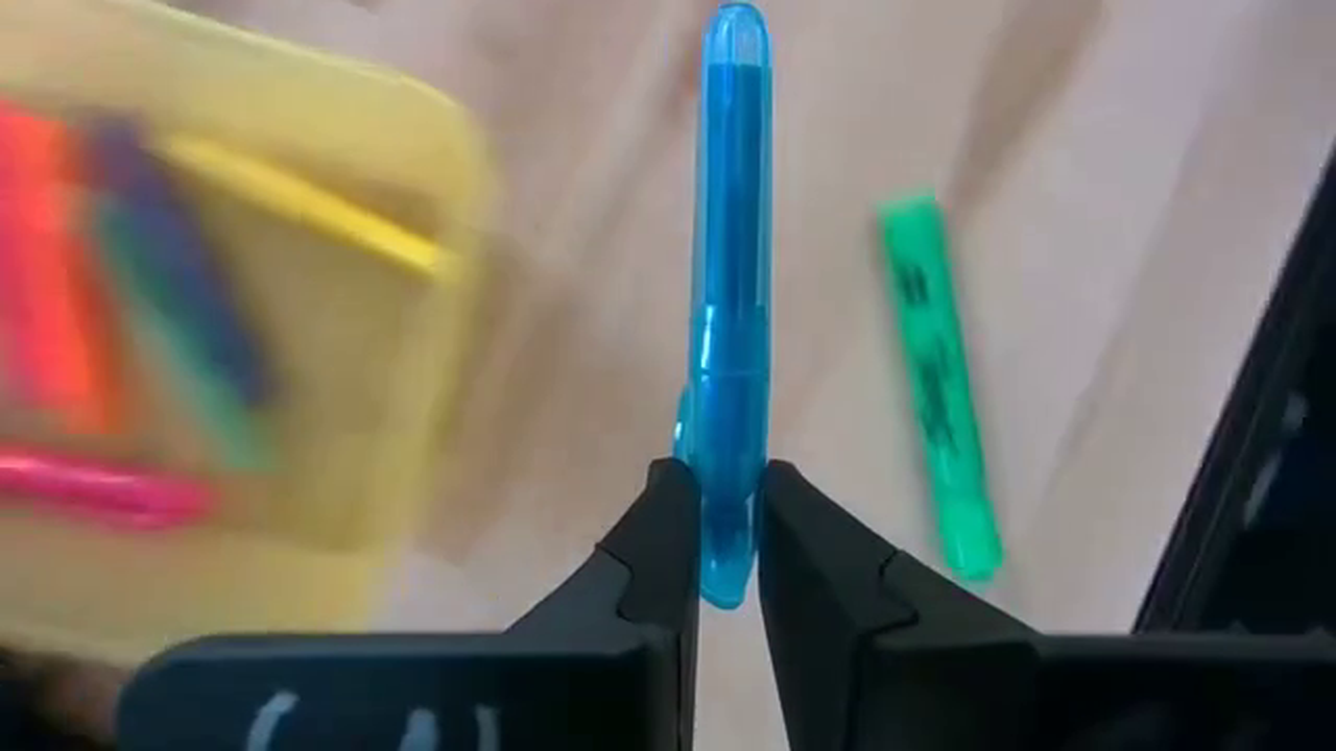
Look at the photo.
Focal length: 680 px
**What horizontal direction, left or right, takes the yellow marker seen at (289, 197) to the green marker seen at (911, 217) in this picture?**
Right

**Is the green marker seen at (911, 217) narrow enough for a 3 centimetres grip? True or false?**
True

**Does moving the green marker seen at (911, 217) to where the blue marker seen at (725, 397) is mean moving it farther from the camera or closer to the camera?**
Closer

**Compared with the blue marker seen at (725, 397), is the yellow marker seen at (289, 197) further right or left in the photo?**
Left

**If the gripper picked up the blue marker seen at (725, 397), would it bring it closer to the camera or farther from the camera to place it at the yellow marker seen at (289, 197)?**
Farther

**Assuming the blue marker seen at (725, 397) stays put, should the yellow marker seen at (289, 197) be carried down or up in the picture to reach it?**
Down

